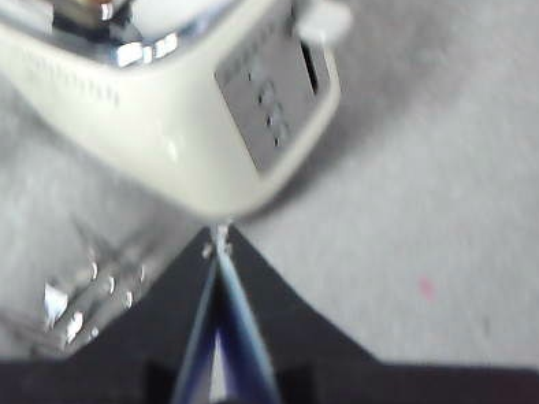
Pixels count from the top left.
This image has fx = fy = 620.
[request] What's the approach distance from the fingertips to the toaster at x=182, y=70?
[reply] 18.4 cm.
[request] Which way is the toaster at x=182, y=70 from the fingertips, left or right, and how far?
[reply] Left 1.8 cm.
